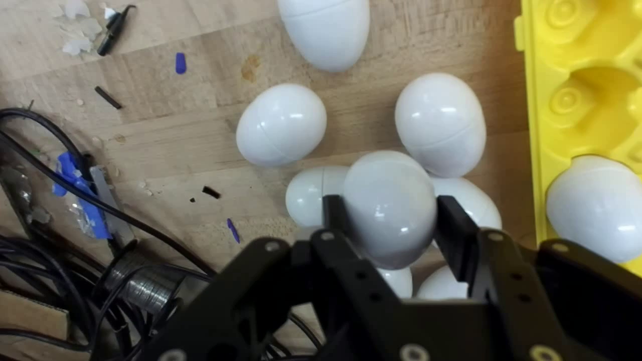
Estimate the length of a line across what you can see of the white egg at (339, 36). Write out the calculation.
Actual size ~ 4.0 cm
Edge pixels: (289, 36), (367, 36)
Size in pixels = 367 - 289 = 78 px
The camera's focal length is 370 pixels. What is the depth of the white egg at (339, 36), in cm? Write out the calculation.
Distance = focal length * actual size / size in pixels = 370 * 4.0 / 78 = 19.0 cm
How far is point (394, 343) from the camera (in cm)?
7.2
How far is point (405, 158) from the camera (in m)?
0.167
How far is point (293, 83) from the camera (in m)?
0.235
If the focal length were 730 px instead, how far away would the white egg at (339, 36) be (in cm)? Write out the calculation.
Distance = focal length * actual size / size in pixels = 730 * 4.0 / 78 = 37.4 cm
